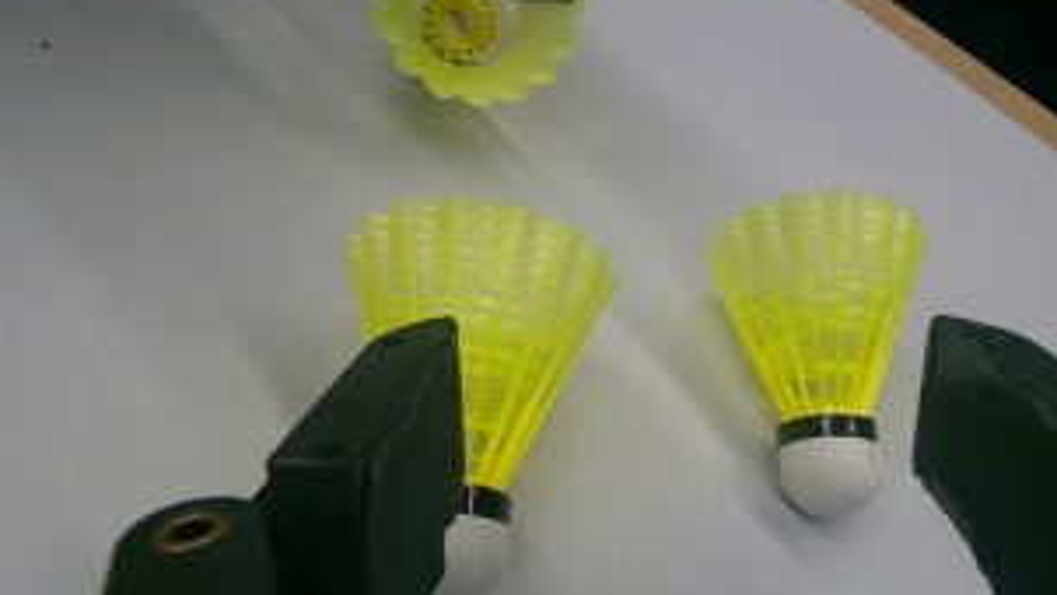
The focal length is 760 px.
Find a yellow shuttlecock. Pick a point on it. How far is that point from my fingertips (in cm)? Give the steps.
Where the fingertips would meet: pixel (685, 363), depth ~ 11.2 cm
Yellow shuttlecock: pixel (813, 257), depth ~ 20.4 cm
Ahead = object depth - fingertip depth = 20.4 - 11.2 = 9.2 cm
Right of the fingertips ~ 4.2 cm
Down from the fingertips ~ -2.3 cm
Total distance = sqrt(ahead**2 + right**2 + down**2) = sqrt(9.2**2 + 4.2**2 + (-2.3)**2) = 10.4 cm
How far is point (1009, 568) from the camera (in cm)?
7.8
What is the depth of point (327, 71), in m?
0.269
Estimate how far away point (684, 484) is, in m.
0.201
